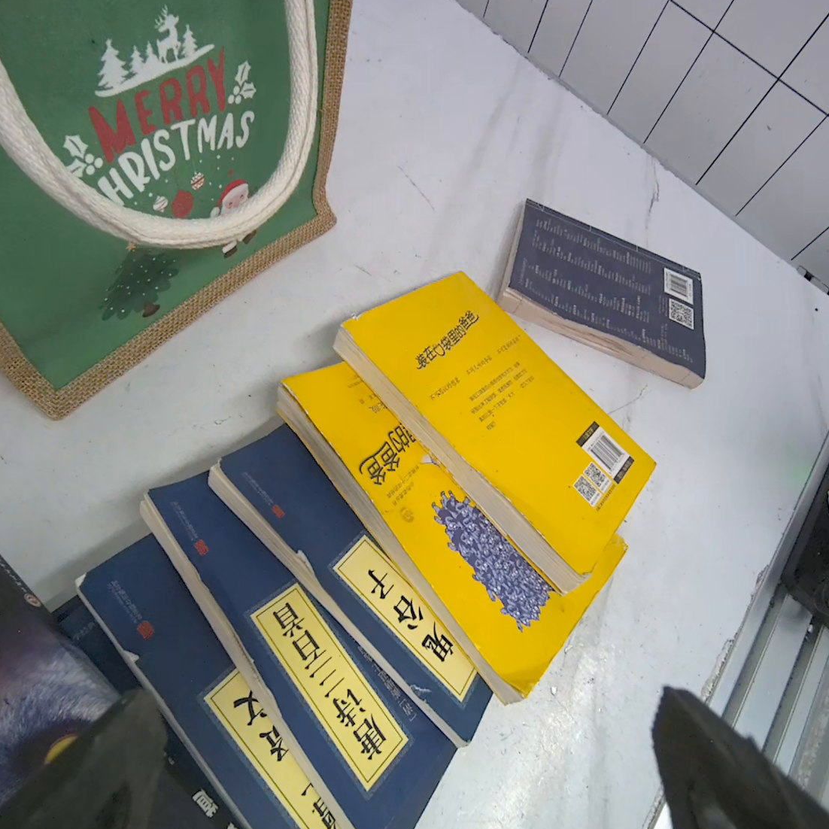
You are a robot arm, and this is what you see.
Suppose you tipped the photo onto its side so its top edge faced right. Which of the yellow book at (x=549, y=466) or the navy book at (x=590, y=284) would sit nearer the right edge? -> the navy book
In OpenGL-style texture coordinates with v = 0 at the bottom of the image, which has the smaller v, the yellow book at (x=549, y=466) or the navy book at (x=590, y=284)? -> the yellow book
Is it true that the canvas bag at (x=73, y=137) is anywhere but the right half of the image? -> yes
